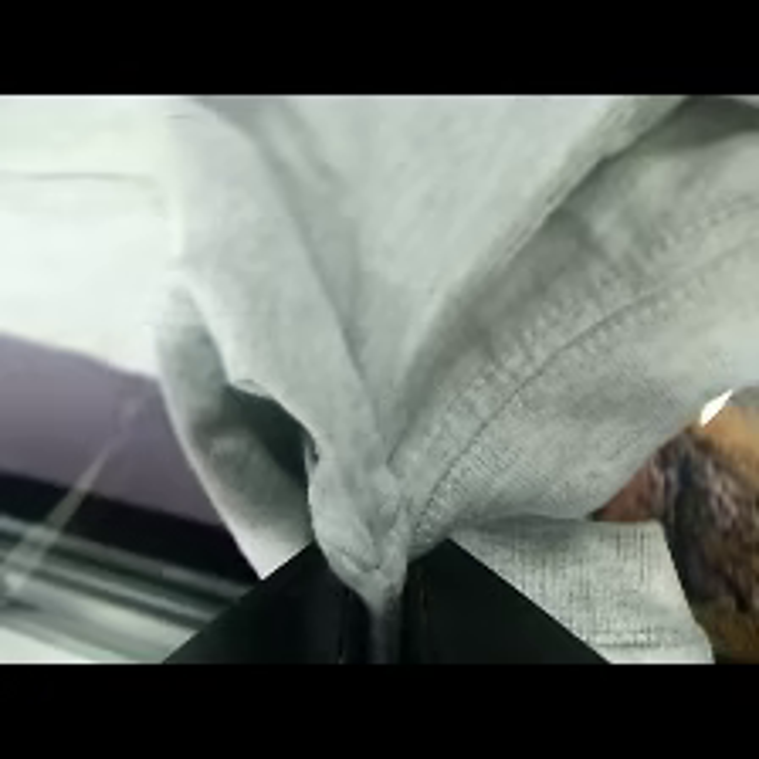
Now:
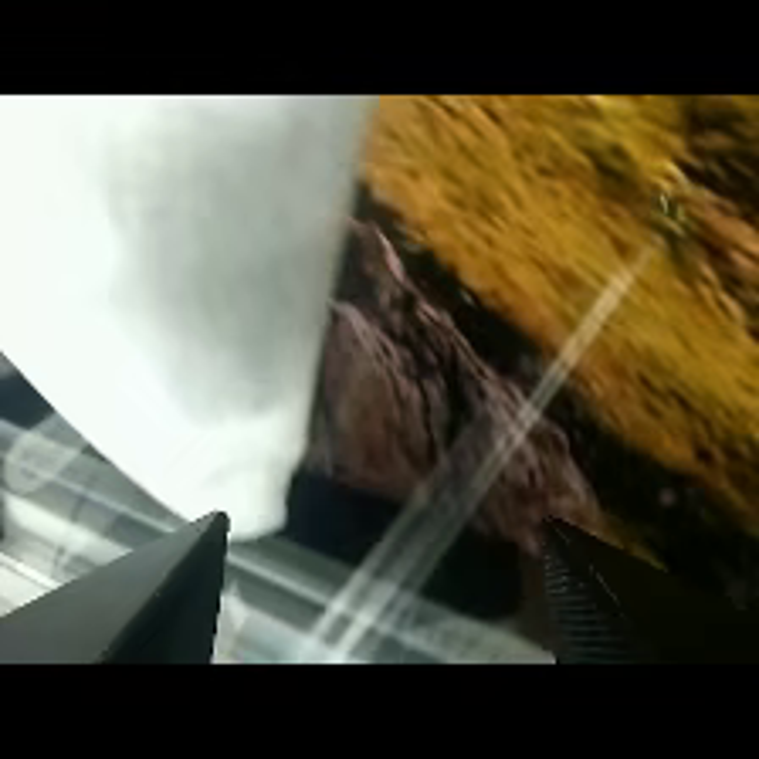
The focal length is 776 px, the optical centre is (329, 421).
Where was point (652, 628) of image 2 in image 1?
on the gripper
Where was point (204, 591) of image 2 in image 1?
on the gripper
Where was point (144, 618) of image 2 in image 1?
on the gripper
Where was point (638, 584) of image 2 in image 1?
on the gripper
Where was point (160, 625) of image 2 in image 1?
on the gripper
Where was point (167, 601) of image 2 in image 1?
on the gripper
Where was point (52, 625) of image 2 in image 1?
on the gripper
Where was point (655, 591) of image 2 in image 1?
on the gripper
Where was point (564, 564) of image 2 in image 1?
on the gripper
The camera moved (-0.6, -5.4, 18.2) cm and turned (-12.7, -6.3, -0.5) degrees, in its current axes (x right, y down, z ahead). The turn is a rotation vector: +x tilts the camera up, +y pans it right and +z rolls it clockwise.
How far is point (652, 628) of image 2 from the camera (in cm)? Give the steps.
In image 1: it moves with the camera, so can't triangulate
Depth by eye ≈ 11.9 cm
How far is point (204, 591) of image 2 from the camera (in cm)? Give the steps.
In image 1: it moves with the camera, so can't triangulate
Depth by eye ≈ 15.3 cm
